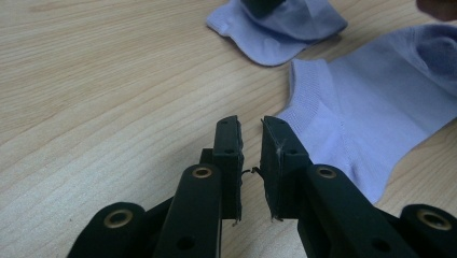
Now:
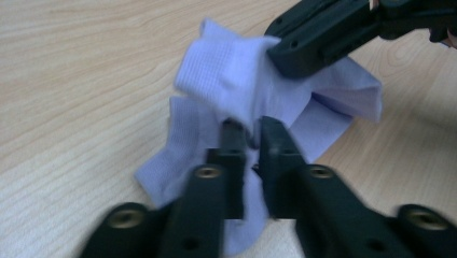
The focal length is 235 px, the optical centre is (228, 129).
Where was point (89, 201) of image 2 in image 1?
hidden
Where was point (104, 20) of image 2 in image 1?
out of view
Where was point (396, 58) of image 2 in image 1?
out of view
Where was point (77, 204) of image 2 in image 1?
hidden
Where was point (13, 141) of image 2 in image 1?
[165, 82]
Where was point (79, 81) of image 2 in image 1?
[208, 37]
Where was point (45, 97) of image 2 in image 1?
[184, 48]
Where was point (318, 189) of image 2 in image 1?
on the gripper
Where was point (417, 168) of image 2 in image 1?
out of view
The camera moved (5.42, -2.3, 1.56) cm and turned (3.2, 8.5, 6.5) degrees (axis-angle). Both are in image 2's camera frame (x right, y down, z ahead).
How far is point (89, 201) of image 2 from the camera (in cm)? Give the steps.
Match in image 1: hidden, so can't triangulate
Depth by eye ≈ 12.0 cm
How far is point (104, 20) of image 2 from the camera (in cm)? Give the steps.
Match in image 1: out of view, so can't triangulate
Depth by eye ≈ 19.8 cm
